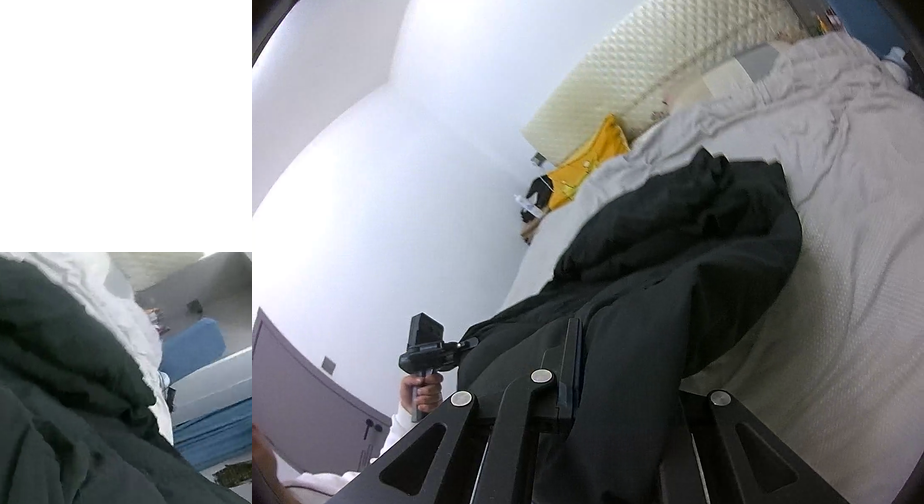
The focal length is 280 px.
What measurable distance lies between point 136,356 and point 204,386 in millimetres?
1006

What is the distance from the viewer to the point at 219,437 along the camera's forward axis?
7.460ft

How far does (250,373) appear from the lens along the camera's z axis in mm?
1879

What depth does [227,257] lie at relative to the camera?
1.55 metres

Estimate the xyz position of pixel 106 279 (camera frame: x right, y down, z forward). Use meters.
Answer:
(-0.063, -0.412, 1.125)

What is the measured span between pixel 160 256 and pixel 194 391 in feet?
3.09

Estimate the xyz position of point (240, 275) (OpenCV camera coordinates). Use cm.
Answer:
(79.3, -69.2, 167.7)

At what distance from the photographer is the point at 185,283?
1.70m

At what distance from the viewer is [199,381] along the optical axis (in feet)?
6.08

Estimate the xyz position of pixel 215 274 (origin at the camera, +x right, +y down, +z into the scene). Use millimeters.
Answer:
(599, -669, 1657)

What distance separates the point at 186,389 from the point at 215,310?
594 millimetres

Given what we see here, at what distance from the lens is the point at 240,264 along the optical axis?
5.238 feet

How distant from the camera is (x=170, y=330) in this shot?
1.96 metres

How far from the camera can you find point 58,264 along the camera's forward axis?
0.80m

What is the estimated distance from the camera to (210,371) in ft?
5.83

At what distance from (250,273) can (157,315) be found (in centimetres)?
70.2

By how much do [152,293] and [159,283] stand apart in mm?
85
